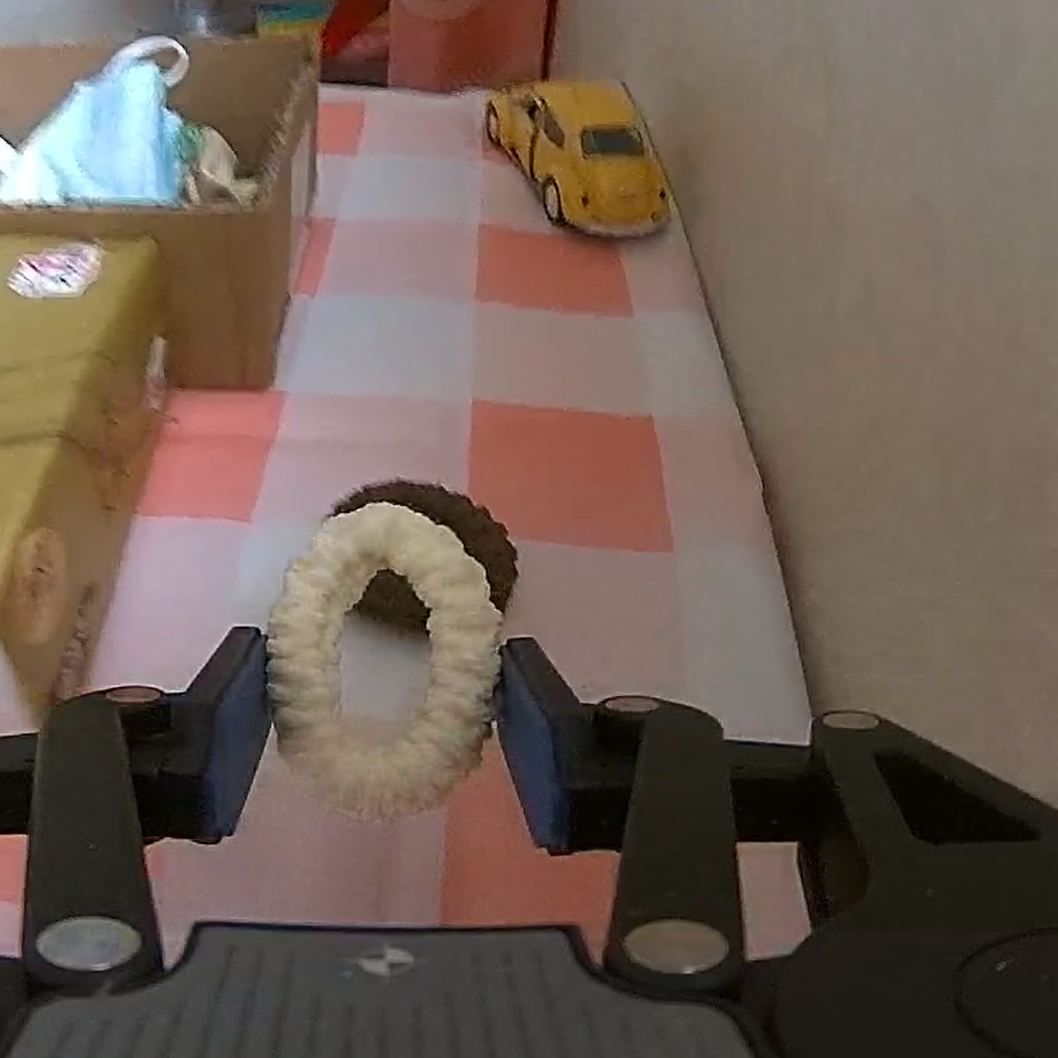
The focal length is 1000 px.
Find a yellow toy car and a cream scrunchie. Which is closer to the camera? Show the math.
Yellow toy car: at (579, 139), depth ≈ 37.5 cm
Cream scrunchie: at (408, 772), depth ≈ 13.4 cm
Depths: 13.4 < 37.5
Closer: cream scrunchie
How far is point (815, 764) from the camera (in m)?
0.084
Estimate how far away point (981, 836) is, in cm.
6.8
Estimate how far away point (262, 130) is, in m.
0.376
